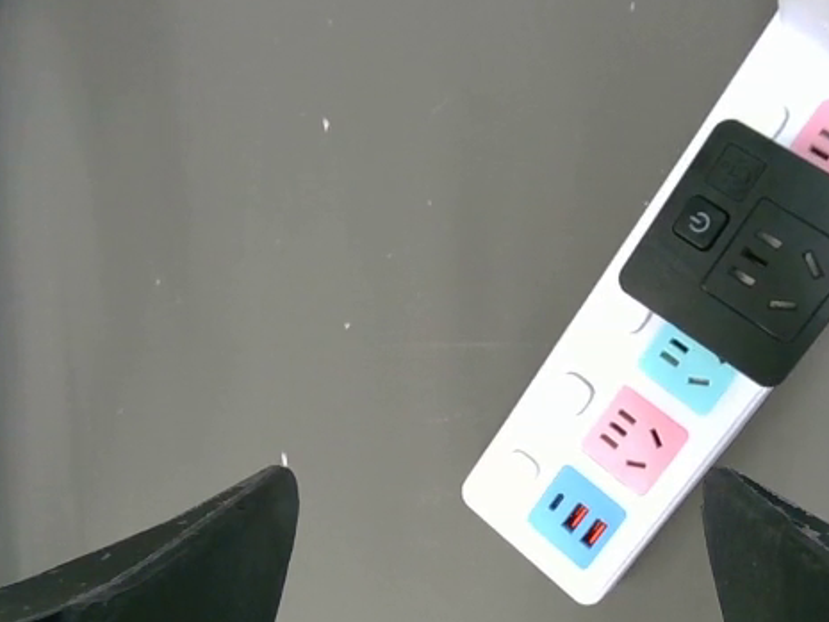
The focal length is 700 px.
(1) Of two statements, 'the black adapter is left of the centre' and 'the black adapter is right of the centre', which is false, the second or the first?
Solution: the first
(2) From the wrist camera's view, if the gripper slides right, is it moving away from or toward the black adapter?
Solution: toward
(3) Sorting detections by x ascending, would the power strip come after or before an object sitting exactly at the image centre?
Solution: after
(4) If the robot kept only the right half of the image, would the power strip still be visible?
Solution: yes
